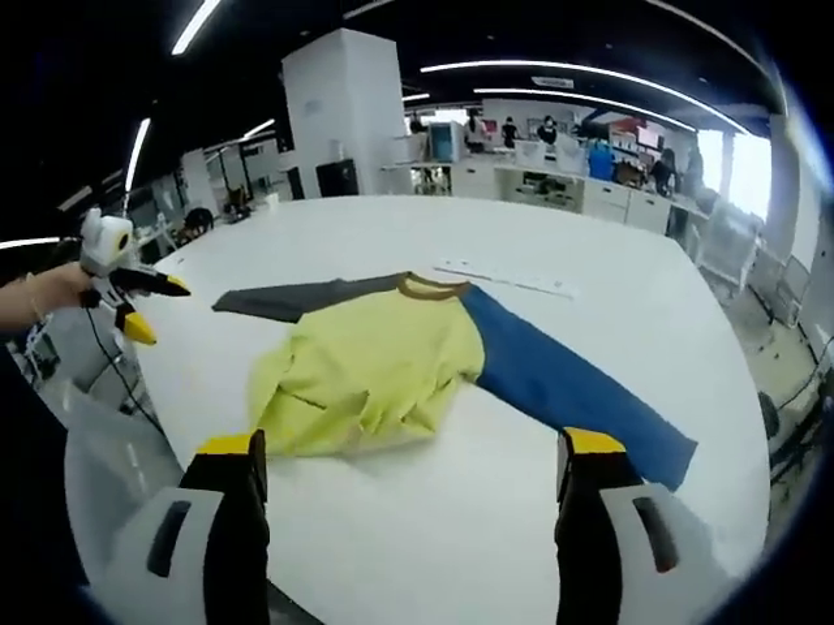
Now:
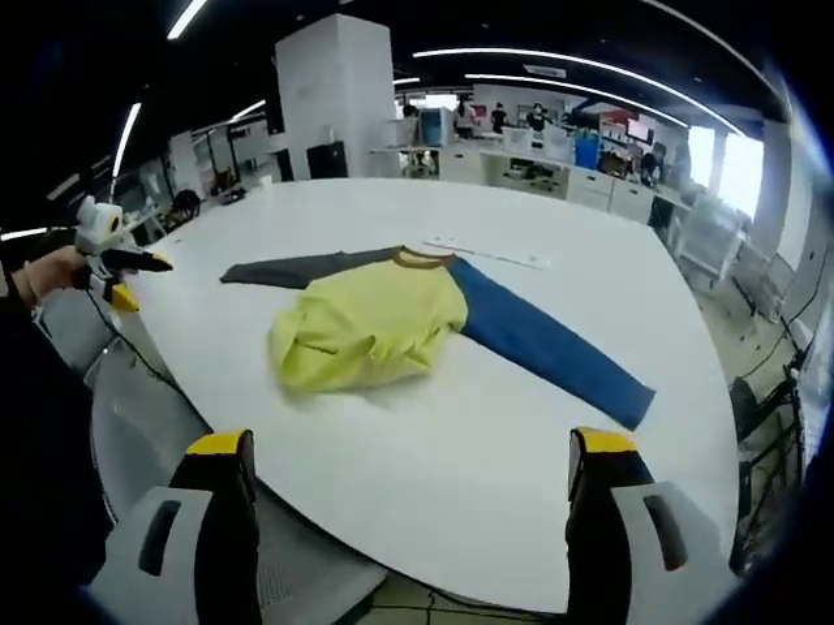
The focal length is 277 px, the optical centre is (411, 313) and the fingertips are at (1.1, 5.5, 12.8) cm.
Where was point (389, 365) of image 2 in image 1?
[383, 432]
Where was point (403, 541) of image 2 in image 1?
out of view
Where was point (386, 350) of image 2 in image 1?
[380, 413]
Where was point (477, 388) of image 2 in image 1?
[494, 458]
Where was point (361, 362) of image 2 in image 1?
[351, 425]
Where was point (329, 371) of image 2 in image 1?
[316, 431]
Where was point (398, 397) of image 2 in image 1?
[397, 465]
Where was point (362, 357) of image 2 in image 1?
[353, 418]
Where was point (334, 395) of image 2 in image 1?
[321, 461]
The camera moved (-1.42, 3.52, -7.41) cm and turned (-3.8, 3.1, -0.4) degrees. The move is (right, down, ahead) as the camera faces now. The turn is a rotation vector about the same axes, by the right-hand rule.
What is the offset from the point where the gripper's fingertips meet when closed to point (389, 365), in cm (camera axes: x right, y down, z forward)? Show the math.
Match in image 1: (383, 432)
Lens distortion: too large to triangulate
Depth by eye ≈ 33.0 cm
Right of the camera = (x - centre x) * depth / focal length = (389 - 411) * 33.0 / 277 = -2.6 cm
Down from the camera = (y - centre y) * depth / focal length = (365 - 313) * 33.0 / 277 = 6.2 cm
From the fingertips = (right, down, depth) - fingertips = (-2.6, 6.2, 33.0) - (1.1, 5.5, 12.8) = (-3.7, 0.7, 20.2) cm
If I closed now, would that point be between the fingertips? no
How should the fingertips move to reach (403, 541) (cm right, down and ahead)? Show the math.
Match in image 1: out of view, so can't triangulate
Depth by eye ≈ 19.5 cm
Right of the camera ≈ -0.7 cm
Down from the camera ≈ 21.5 cm
From the fingertips = (right, down, depth) - fingertips = (-0.7, 21.5, 19.5) - (1.1, 5.5, 12.8) = (-1.8, 16.0, 6.7) cm
If I closed now, would that point be between the fingertips? no
